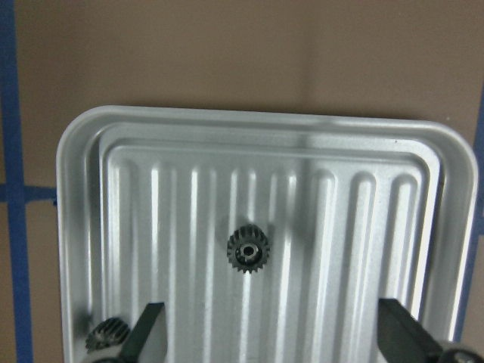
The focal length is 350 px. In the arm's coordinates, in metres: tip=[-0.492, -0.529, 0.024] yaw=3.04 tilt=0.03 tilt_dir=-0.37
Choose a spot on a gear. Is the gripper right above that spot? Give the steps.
Gear: pixel (247, 246)
Spot straight below the gripper: (267, 284)
Gap right in the picture ≈ -0.009 m
Gap up in the picture ≈ 0.024 m
Picture right, in the arm's axes = (cos(yaw), sin(yaw)) = (cos(3.04), sin(3.04)) = (-0.995, 0.101)
Picture up, in the arm's axes = (-sin(yaw), cos(yaw)) = (-0.101, -0.995)
Move = gap right * picture right + gap up * picture up = -0.009 * (-0.995, 0.101) + 0.024 * (-0.101, -0.995) = (0.007, -0.025) m
Target = tip + move = (-0.492, -0.529) + (0.007, -0.025) = (-0.485, -0.554) m
Distance to move = sqrt(0.007^2 + (-0.025)^2) = 0.026 m
Lined up (within 0.02 m)? 0.026 >= 0.02, so no
